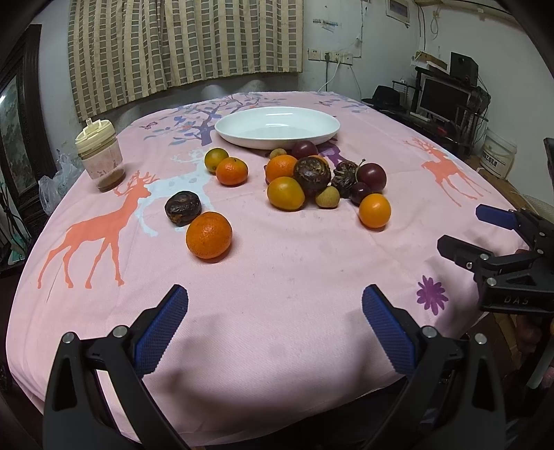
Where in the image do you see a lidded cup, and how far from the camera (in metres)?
(99, 156), 0.255 metres

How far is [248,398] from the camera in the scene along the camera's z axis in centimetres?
10.1

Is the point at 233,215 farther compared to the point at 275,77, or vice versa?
the point at 275,77

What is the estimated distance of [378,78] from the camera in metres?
1.179

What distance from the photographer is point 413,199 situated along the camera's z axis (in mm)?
245

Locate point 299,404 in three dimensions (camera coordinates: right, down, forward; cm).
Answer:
(1.5, 10.8, 9.7)

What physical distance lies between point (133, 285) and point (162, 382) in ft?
0.322

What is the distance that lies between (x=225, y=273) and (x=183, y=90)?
128.2 cm

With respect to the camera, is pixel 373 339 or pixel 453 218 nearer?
pixel 373 339

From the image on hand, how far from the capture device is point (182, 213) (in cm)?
21.7

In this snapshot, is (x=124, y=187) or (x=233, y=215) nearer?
(x=233, y=215)

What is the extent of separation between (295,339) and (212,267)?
96 millimetres

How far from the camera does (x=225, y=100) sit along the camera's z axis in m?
0.712

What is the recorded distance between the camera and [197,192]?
0.893 ft

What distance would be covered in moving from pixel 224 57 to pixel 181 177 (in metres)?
1.030

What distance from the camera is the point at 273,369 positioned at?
11.6 centimetres

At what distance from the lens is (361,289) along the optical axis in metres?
0.156

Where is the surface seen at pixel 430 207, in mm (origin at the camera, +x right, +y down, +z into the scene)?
(210, -27, 230)
